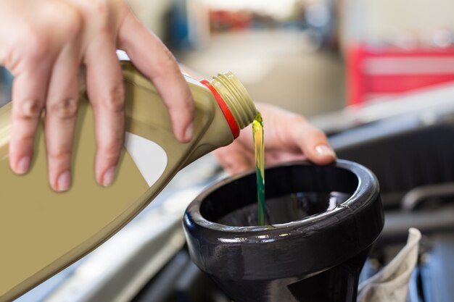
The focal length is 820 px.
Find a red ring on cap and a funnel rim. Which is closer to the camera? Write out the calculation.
Red ring on cap: pixel (223, 108), depth ≈ 52.5 cm
Funnel rim: pixel (296, 224), depth ≈ 47.3 cm
Comparison: 47.3 < 52.5
Closer: funnel rim
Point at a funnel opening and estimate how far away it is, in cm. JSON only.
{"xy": [280, 195], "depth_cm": 59.1}
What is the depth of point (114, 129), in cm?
47.7
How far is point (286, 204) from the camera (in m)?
0.591
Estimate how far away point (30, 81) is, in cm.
43.8
